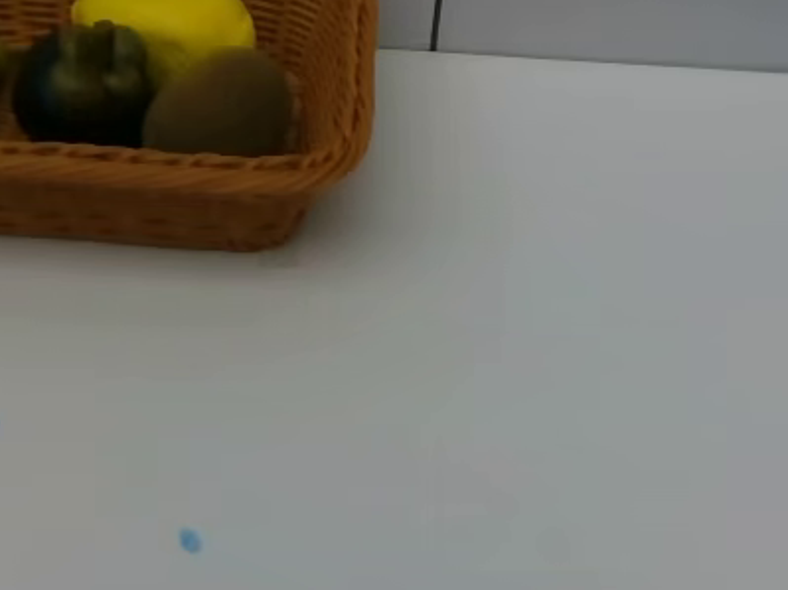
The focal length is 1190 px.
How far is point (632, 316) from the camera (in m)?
0.575
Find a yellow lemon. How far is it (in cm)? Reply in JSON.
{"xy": [186, 16], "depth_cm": 59.6}
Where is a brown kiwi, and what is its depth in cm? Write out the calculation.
Position in the image: (232, 107)
Opposite edges: (157, 97), (293, 105)
Size in pixels = √((293 − 157)² + (105 − 97)²) = 136 px
True size ≈ 6.9 cm
Depth = focal length × true size ÷ size in pixels = 1190 × 6.9 ÷ 136 = 60.4 cm
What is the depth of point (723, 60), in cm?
71.7
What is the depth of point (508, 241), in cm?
60.9
